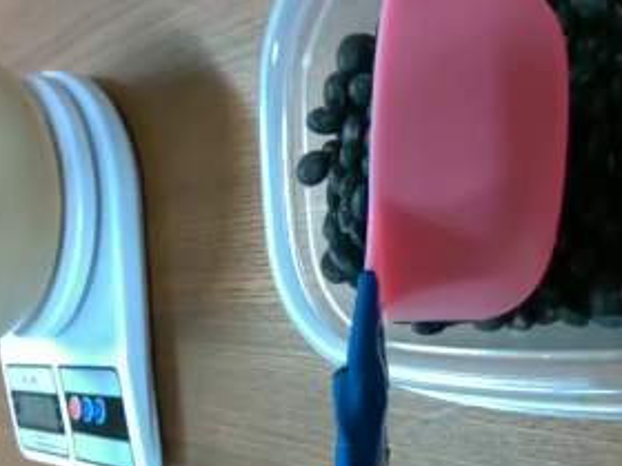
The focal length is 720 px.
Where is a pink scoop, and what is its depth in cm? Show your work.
Pixel: (472, 54)
Opposite edges: (372, 141), (565, 152)
Size in the image = sqrt((565 - 372)^2 + (152 - 141)^2) = 193 px
Physical size: about 3.8 cm
Depth = focal length * physical size / size in the image = 720 * 3.8 / 193 = 14.2 cm
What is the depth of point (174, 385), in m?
0.364
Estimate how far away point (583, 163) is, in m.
0.177
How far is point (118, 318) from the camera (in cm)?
35.2
